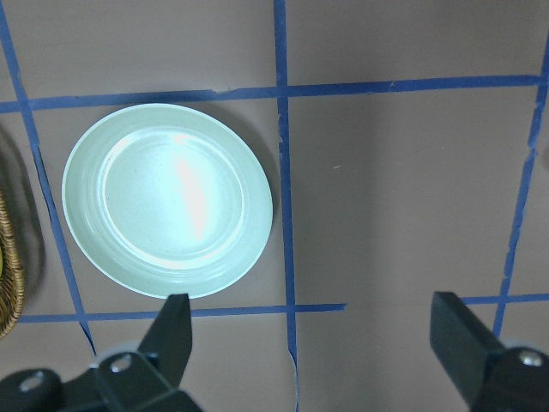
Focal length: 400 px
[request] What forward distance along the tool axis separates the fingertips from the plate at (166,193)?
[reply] ~23.6 centimetres
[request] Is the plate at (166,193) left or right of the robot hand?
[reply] left
